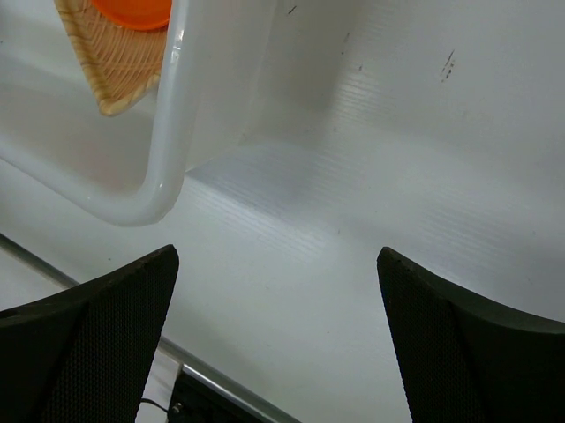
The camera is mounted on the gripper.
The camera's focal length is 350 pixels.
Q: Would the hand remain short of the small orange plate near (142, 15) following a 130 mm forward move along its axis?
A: yes
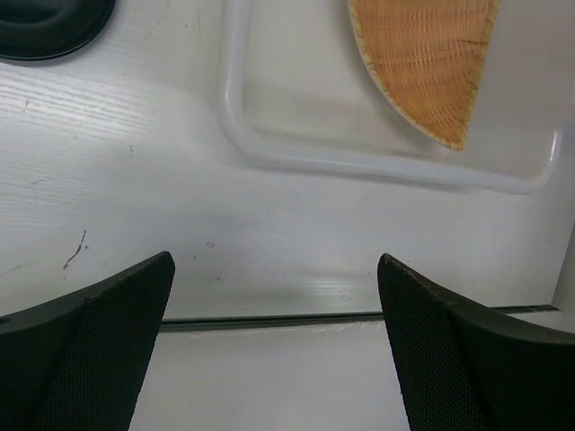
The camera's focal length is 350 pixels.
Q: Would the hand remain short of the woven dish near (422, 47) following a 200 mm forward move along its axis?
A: yes
